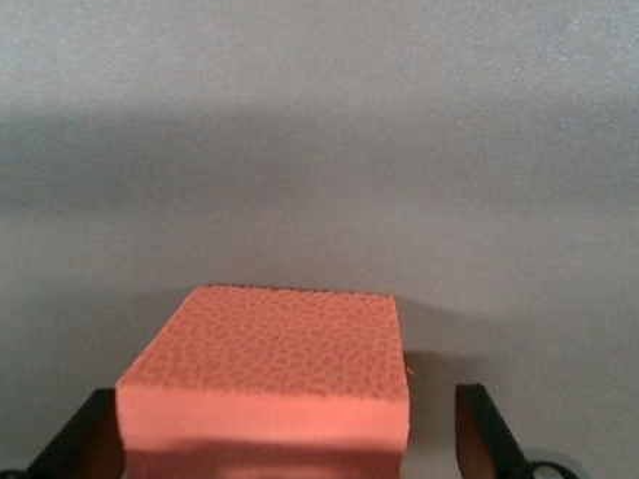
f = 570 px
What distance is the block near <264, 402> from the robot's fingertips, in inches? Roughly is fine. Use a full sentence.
From the fingertips, the distance to the block near <264, 402> comes to 2 inches.
